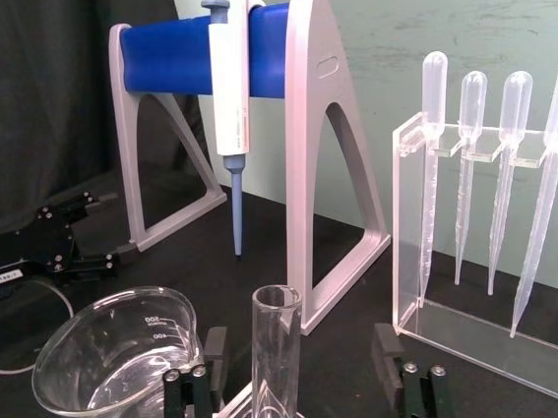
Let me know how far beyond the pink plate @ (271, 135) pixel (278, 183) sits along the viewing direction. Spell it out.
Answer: no pink plate visible
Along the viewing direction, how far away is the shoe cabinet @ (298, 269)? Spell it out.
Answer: shoe cabinet not visible
